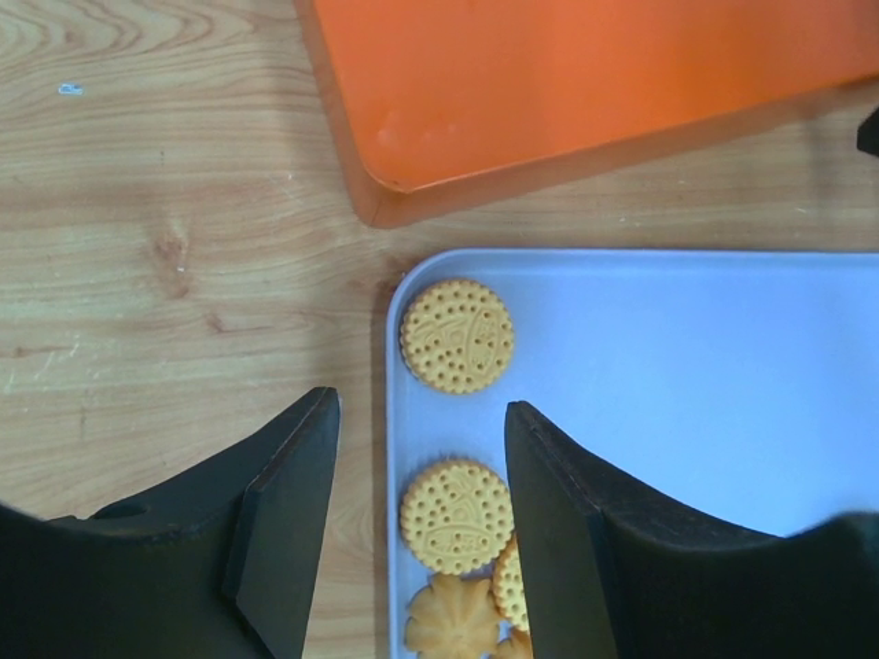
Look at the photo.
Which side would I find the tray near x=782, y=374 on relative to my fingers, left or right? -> right
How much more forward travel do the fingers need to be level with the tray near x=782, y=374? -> approximately 8.7 centimeters
